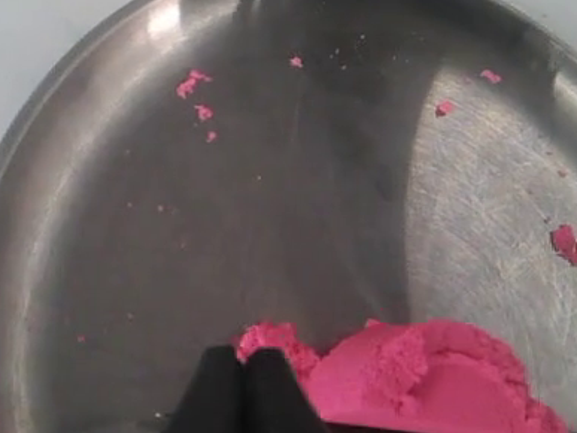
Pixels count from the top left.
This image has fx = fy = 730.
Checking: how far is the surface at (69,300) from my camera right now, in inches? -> Approx. 7.4 in.
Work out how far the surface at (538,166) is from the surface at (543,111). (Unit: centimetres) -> Approx. 2.2 cm.
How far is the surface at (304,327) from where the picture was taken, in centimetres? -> Approx. 21.4 cm.
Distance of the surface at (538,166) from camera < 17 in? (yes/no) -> Yes.
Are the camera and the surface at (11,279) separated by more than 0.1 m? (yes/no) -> Yes.
